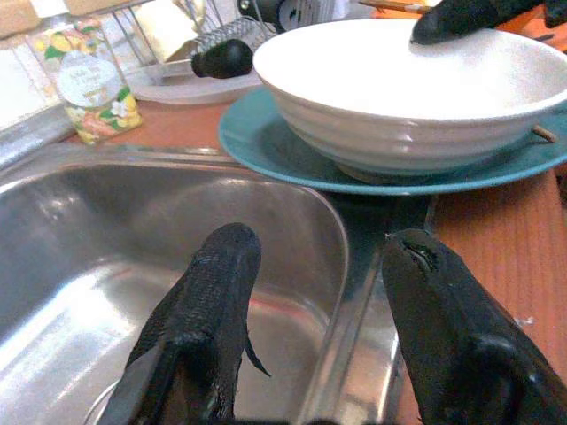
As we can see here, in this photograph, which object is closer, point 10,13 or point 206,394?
point 206,394

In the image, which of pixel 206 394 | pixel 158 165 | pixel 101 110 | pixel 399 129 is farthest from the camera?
pixel 101 110

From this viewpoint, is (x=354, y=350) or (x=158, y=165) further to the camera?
(x=158, y=165)

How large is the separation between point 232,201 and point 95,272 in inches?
8.79

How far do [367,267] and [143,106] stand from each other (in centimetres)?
42.1

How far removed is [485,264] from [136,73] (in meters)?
0.53

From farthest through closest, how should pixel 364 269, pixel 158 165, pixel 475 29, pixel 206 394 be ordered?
pixel 158 165 > pixel 475 29 > pixel 364 269 > pixel 206 394

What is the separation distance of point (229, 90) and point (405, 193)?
1.041ft

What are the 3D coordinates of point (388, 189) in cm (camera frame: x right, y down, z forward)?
(4.4, -1.1, 15.5)

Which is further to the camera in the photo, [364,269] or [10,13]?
[10,13]

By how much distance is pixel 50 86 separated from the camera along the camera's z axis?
0.46 metres

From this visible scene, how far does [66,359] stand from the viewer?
1.168 feet

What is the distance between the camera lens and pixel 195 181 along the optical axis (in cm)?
31.2

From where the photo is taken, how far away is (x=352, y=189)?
159mm

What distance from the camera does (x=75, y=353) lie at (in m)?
0.36

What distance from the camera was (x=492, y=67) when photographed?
225mm

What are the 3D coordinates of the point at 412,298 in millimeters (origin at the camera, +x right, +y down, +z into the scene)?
(28, 19, 81)

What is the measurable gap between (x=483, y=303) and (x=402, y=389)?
0.265 ft

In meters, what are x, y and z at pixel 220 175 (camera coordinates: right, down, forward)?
(-0.055, -0.033, 0.298)

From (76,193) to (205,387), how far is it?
37.1 centimetres

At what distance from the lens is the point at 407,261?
8.4 centimetres

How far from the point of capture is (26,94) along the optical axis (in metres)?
0.43

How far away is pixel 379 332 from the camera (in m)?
0.15
